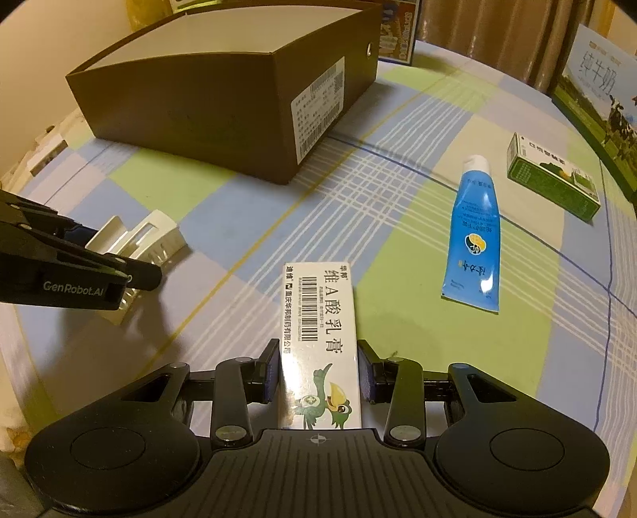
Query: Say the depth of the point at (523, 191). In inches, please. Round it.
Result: The camera is 10 in from the point at (523, 191).
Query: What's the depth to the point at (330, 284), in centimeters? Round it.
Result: The depth is 15 cm.
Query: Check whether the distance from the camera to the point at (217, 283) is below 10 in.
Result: Yep
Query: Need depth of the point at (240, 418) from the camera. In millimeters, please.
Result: The point at (240, 418) sits about 63 mm away.
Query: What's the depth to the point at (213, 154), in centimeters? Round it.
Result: Roughly 25 cm.
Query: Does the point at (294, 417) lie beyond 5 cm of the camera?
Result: Yep
